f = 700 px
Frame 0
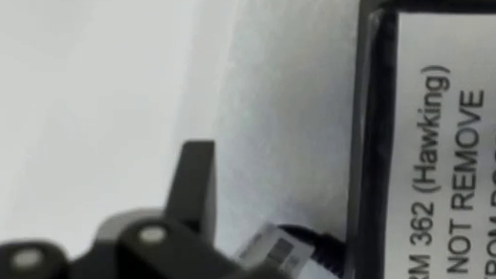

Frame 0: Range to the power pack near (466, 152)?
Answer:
About 180 mm
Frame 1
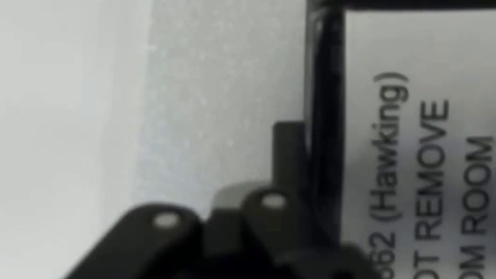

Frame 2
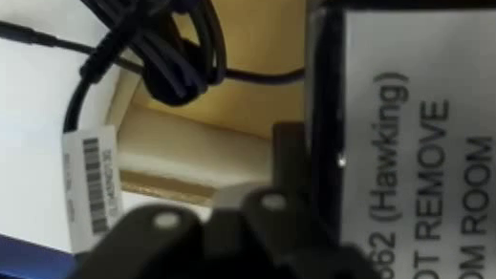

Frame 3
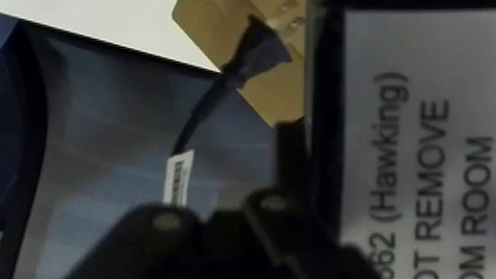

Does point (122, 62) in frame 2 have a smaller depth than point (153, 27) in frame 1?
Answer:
Nope
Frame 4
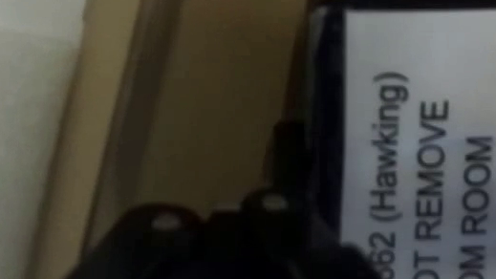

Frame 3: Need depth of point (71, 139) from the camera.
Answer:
About 691 mm
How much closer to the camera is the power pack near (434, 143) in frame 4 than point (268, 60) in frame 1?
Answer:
50 mm
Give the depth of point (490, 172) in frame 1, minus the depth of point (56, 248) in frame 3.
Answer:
-560 mm
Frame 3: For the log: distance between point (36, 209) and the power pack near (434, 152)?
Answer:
About 602 mm
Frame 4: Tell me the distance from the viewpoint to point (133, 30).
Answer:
About 130 mm
